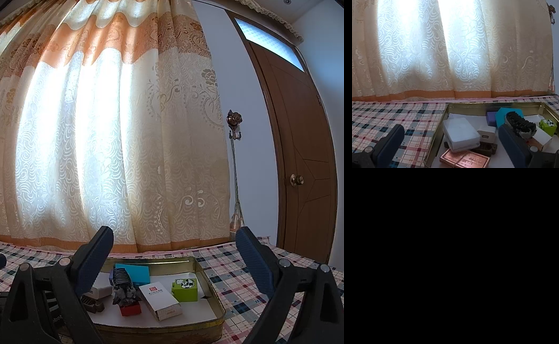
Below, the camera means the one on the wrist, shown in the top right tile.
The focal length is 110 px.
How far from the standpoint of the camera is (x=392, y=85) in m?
0.411

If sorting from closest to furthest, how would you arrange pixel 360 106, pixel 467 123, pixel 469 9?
1. pixel 467 123
2. pixel 469 9
3. pixel 360 106

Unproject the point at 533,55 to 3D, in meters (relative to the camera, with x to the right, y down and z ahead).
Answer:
(0.314, -0.120, 0.367)

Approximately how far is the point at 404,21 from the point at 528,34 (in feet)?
1.596

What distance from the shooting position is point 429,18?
0.326 metres

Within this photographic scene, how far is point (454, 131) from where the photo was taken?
187 mm

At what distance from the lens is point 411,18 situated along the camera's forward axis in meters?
0.363

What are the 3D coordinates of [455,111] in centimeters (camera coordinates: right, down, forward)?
(-0.1, 7.2, 29.8)

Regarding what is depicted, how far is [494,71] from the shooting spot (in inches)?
16.01

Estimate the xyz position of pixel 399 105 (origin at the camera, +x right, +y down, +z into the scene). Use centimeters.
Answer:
(-21.4, 8.2, 39.3)

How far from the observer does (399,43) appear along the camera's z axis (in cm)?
38.8

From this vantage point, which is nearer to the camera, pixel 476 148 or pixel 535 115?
pixel 476 148

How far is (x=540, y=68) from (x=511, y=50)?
167 mm

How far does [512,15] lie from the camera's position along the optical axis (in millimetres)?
324

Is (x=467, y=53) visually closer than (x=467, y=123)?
No

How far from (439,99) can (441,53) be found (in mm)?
171

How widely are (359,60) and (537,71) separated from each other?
0.794 m

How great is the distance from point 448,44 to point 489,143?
0.327 metres

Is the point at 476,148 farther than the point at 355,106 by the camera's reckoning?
No

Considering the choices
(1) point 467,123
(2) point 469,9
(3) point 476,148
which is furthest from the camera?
(2) point 469,9

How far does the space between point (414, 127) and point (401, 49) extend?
306mm

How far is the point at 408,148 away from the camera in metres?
0.199

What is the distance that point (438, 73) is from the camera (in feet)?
1.312
